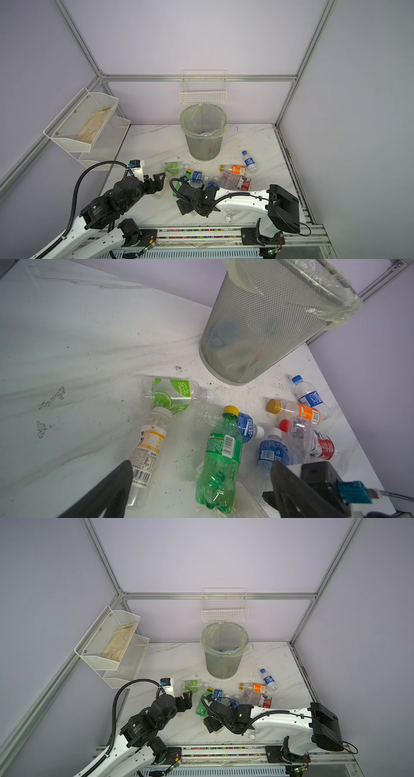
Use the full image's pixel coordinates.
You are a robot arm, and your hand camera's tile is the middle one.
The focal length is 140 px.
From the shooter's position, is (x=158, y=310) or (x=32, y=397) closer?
(x=32, y=397)

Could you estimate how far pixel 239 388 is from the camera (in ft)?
1.465

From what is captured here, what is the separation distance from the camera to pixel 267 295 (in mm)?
231

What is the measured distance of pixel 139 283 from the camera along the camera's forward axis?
0.499 metres

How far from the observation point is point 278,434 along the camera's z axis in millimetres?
359

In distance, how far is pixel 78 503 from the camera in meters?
0.063

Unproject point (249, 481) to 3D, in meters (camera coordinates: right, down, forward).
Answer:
(0.102, 0.199, 0.326)

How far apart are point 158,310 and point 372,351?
2.793ft

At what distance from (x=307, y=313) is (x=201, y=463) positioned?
313 millimetres

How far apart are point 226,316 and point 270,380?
12.05 inches

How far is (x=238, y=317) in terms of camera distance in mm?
291

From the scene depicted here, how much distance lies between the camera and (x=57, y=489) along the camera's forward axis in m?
0.218

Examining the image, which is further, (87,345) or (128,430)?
(87,345)

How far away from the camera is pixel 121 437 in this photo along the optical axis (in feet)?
0.909

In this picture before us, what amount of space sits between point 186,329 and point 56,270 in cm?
37.7

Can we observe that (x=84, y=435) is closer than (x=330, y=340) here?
Yes

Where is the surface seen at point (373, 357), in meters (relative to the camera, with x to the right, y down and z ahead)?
(0.690, -0.107, 0.588)
